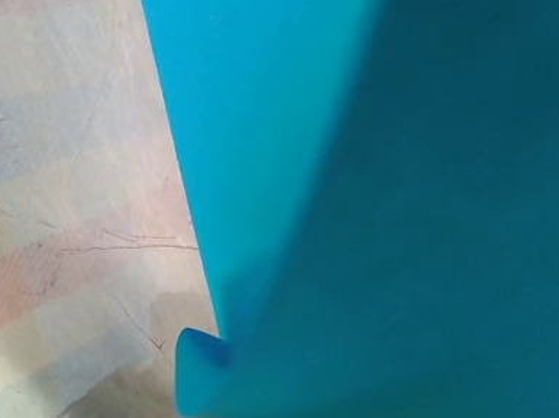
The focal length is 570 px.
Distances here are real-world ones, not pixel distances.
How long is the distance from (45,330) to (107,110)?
9.8cm

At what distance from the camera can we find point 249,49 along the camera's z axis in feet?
0.221

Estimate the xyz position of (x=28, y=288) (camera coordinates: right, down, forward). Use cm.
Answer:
(-7.4, 2.4, 16.6)

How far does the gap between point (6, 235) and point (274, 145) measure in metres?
0.121

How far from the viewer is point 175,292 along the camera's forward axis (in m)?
0.106

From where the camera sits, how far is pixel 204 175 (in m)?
0.082

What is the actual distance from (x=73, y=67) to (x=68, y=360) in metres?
0.098

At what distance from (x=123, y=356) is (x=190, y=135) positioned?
7.4 centimetres

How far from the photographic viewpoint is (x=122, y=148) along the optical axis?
9.9 centimetres

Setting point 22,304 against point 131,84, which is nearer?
point 131,84

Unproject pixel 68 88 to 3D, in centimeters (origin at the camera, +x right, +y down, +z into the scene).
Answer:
(-3.9, -2.2, 10.5)

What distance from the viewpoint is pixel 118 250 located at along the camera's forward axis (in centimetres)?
11.6

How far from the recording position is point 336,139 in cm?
6.2

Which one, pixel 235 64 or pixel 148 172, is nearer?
pixel 235 64

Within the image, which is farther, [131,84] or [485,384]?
[131,84]

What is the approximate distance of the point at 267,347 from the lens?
68 millimetres

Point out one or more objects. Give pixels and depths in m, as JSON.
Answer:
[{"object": "paper plane", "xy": [468, 175], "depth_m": 0.054}]

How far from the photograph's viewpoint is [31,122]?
0.122 meters
